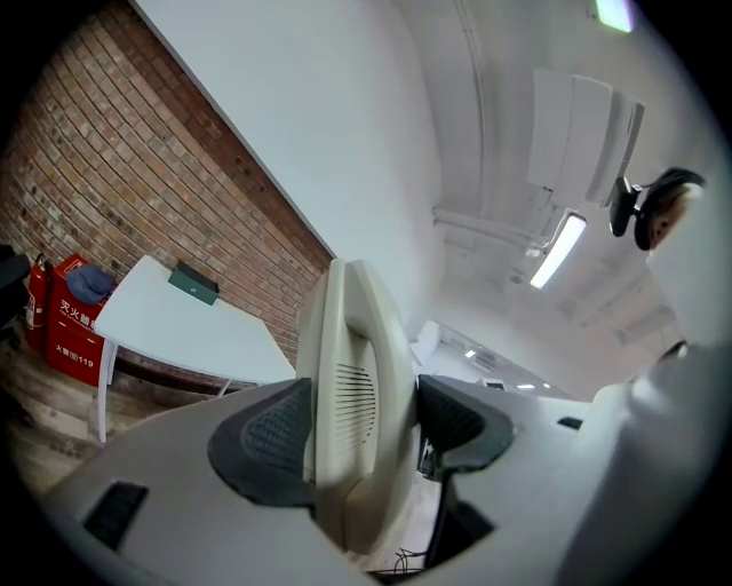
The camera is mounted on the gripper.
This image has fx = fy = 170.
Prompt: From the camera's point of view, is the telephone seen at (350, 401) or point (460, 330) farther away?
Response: Point (460, 330) is the more distant one.

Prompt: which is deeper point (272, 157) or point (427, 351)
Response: Point (427, 351) is deeper.

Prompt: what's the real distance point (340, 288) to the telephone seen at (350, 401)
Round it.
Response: About 6cm, straight-line.

